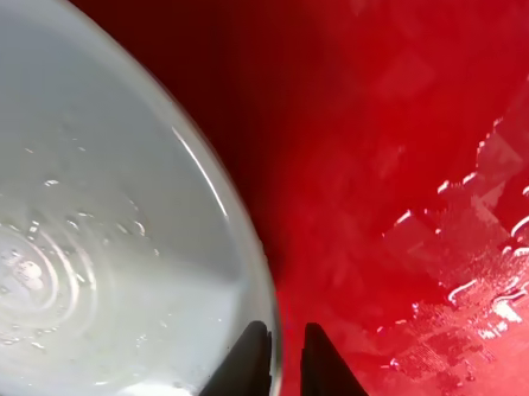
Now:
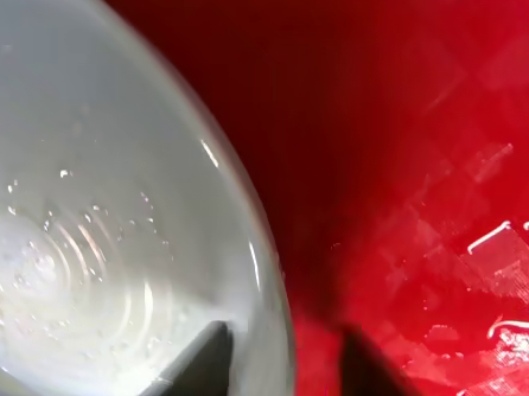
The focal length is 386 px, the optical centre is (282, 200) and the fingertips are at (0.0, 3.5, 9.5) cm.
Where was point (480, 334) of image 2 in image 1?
[401, 307]
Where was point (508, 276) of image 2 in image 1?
[416, 255]
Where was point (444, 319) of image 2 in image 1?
[370, 298]
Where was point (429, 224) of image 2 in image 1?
[348, 216]
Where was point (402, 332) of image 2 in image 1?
[338, 313]
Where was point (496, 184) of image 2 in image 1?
[397, 178]
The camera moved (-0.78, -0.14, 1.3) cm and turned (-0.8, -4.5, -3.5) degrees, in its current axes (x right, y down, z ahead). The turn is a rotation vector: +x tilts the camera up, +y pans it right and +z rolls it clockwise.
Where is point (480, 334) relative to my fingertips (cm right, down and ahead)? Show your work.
Match in image 1: (401, 307)
Lens distortion: small
Corrected for the turn = (401, 307) rotated by (0.8, 4.5, 3.5) degrees = (428, 312)
Parallax in x = 428 - 480 = -52 px
Pixels from centre = 428 - 282 = 146 px
Depth = (focal length * move right - pixels from centre * move ahead) / parallax = (386 * (-0.78) - 146 * 1.3) / (-52) = (-301.08 - 189.8) / (-52) = -490.88 / (-52) = 9.4 cm
Right of the camera = (x - centre x) * depth / focal length = (480 - 282) * 9.4 / 386 = 4.8 cm
Down from the camera = (y - centre y) * depth / focal length = (334 - 200) * 9.4 / 386 = 3.3 cm
From the fingertips = (right, down, depth) - fingertips = (4.8, 3.3, 9.4) - (0.0, 3.5, 9.5) = (4.8, -0.2, -0.1) cm
Between the fingers? maybe
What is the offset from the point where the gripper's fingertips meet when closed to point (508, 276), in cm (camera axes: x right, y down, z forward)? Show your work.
Match in image 1: (416, 255)
Lens distortion: small
Corrected for the turn = (416, 255) rotated by (0.8, 4.5, 3.5) degrees = (447, 260)
Parallax in x = 447 - 508 = -61 px
Pixels from centre = 447 - 282 = 165 px
Depth = (focal length * move right - pixels from centre * move ahead) / parallax = (386 * (-0.78) - 165 * 1.3) / (-61) = (-301.08 - 214.5) / (-61) = -515.58 / (-61) = 8.5 cm
Right of the camera = (x - centre x) * depth / focal length = (508 - 282) * 8.5 / 386 = 5.0 cm
Down from the camera = (y - centre y) * depth / focal length = (276 - 200) * 8.5 / 386 = 1.7 cm
From the fingertips = (right, down, depth) - fingertips = (5.0, 1.7, 8.5) - (0.0, 3.5, 9.5) = (5.0, -1.8, -1.0) cm
Between the fingers? no
